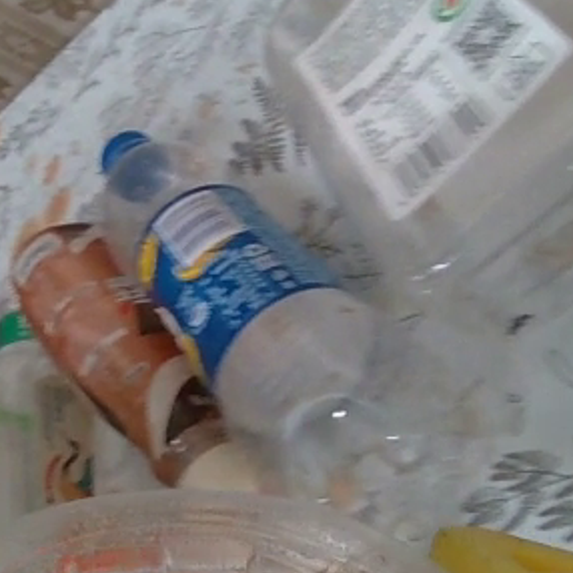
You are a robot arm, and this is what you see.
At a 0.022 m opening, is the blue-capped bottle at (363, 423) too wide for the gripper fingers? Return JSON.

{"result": true}

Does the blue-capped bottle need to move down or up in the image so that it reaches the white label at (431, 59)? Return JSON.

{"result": "up"}

